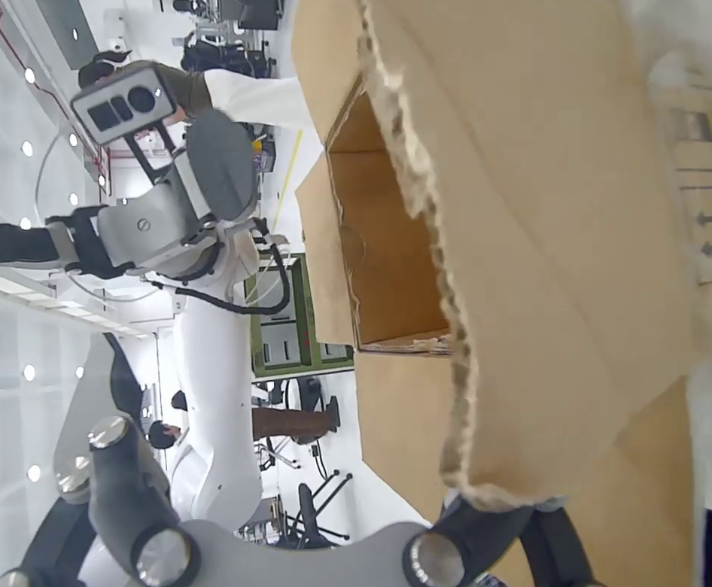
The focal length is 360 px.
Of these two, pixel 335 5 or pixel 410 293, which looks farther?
pixel 410 293

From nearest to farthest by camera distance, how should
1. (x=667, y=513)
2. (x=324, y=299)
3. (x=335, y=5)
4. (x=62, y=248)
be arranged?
(x=667, y=513)
(x=62, y=248)
(x=335, y=5)
(x=324, y=299)

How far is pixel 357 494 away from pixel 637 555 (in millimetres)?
3036

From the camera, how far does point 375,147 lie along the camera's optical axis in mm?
424

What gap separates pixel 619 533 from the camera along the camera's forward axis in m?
0.140

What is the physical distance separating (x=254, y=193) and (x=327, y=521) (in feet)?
13.016

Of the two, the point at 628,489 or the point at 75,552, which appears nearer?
the point at 75,552

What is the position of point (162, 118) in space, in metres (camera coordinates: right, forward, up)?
(-0.136, 0.240, 0.123)

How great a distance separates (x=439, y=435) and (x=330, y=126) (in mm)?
311

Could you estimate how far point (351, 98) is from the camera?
0.332 metres

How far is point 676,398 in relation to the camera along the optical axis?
124mm

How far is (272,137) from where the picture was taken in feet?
13.856

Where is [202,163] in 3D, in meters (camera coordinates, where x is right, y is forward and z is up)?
(-0.086, 0.192, 0.072)

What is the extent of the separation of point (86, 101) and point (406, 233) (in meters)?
0.324

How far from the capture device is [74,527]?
65 millimetres

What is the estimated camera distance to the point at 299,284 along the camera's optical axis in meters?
2.073

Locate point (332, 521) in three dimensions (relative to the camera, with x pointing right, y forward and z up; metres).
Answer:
(-0.245, 3.310, -2.199)

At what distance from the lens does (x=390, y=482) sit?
32.0 cm

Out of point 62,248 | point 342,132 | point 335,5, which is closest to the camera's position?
point 62,248

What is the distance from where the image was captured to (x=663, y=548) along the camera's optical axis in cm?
12.5

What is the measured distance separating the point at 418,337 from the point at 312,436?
317.8 cm

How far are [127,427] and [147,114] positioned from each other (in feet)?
0.798

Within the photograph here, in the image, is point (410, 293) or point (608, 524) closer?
point (608, 524)
